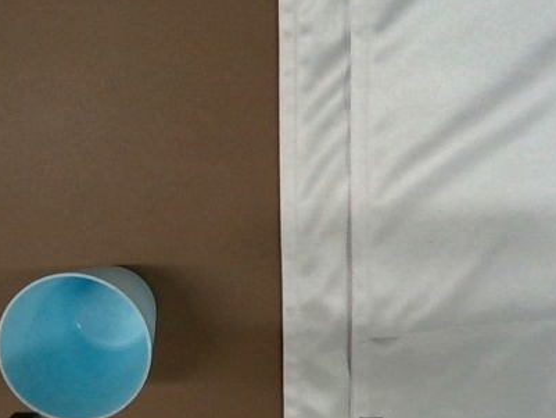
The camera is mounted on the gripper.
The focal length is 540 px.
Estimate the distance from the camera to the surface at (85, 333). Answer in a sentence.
The camera is separated from the surface at (85, 333) by 33.3 centimeters.
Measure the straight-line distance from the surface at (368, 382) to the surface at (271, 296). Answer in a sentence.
Going straight from the surface at (368, 382) to the surface at (271, 296) covers 8.4 centimeters.
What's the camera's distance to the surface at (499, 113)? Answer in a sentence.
In camera coordinates, the surface at (499, 113) has a depth of 34.2 centimeters.
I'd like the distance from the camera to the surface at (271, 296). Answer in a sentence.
The distance between the lens and the surface at (271, 296) is 34.0 centimeters.
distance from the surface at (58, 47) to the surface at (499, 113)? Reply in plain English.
Straight-line distance, the surface at (58, 47) to the surface at (499, 113): 27.2 centimeters.
